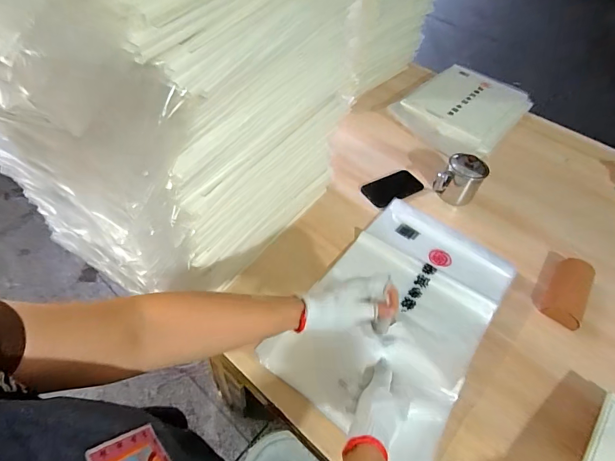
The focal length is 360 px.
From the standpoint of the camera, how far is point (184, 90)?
29.6cm

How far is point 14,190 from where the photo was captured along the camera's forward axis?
1.903 meters

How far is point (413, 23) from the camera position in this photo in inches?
43.82

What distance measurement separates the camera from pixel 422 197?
2.861 ft

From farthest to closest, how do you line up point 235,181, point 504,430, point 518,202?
point 518,202 > point 504,430 > point 235,181

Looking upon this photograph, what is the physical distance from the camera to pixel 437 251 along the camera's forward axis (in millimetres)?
755

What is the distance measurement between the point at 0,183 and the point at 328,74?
2175 mm

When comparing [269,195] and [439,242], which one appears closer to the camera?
[269,195]

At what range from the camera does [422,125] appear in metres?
1.015

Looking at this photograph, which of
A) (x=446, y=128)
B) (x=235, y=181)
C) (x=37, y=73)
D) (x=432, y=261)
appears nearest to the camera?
(x=37, y=73)

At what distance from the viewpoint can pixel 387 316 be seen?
1.598 ft

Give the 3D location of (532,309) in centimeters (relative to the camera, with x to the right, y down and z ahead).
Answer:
(42.4, 15.0, 68.8)

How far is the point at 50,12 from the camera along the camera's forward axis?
0.207 meters

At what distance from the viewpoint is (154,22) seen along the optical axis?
257 mm

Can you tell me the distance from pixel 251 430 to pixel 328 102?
3.716 ft

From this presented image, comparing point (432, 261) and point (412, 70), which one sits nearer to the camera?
point (432, 261)

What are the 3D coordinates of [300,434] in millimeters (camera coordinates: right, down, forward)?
(-10, 298, 532)

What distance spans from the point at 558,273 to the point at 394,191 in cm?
36.9

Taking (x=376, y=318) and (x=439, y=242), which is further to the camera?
(x=439, y=242)

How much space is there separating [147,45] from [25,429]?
10.08 inches

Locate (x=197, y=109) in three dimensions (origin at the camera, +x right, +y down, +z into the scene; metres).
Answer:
(-0.098, -0.107, 0.324)

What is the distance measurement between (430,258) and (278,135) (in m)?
0.417

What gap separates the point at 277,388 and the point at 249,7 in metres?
0.503
